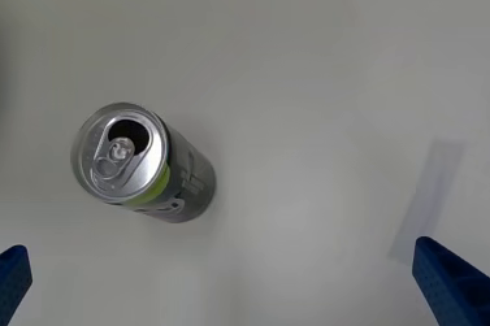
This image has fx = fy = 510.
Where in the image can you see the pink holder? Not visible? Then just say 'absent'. absent
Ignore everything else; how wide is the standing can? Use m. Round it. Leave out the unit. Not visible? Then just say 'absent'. 0.05
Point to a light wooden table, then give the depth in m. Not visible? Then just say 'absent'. absent
